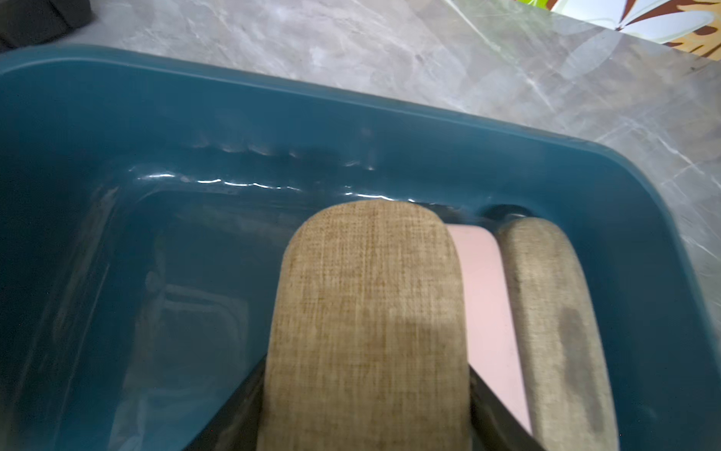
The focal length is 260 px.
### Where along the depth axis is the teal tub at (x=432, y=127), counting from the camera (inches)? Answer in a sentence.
I'd say 5.5 inches.

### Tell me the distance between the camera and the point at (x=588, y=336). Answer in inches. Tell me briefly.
About 6.3 inches.

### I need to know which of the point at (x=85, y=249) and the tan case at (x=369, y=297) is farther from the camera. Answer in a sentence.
I'd go with the point at (x=85, y=249).

